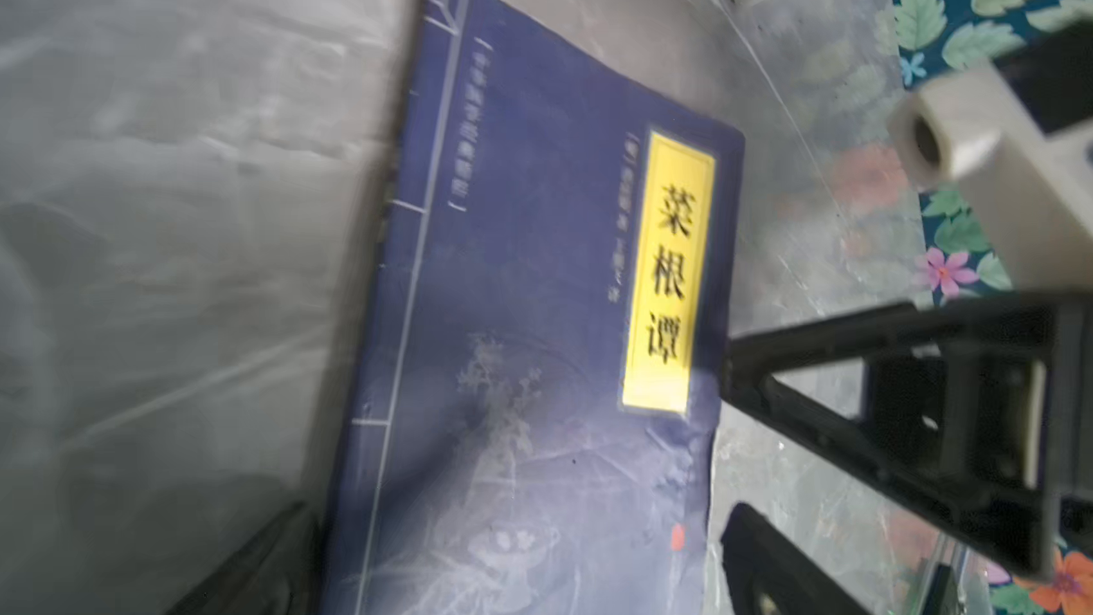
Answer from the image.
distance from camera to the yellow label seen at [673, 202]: 0.158 meters
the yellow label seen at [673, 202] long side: 0.092 meters
